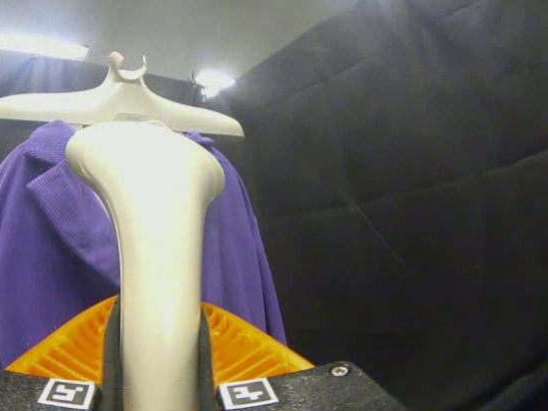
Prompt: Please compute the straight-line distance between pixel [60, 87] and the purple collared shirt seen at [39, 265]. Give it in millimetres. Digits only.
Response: 943

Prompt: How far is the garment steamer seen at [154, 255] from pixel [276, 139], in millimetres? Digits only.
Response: 909

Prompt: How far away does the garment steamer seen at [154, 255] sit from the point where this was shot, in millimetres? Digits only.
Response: 123

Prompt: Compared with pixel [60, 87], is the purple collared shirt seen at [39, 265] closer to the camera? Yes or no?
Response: yes

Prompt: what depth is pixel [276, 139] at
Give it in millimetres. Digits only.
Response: 995

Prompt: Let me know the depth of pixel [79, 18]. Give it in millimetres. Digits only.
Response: 1752

